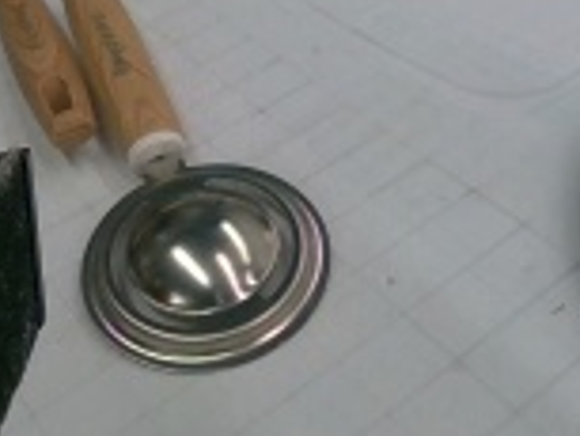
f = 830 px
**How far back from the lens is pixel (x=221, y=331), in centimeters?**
The camera is 22.4 cm from pixel (x=221, y=331).

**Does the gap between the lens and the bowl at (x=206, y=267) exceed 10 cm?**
Yes

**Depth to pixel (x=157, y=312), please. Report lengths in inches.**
Maybe 9.1 in.

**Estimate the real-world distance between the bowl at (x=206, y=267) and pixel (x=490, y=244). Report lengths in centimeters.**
About 8.2 cm, straight-line.

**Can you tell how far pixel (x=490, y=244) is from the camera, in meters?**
0.243 m.

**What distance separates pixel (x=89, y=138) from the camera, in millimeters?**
Approximately 276 mm.

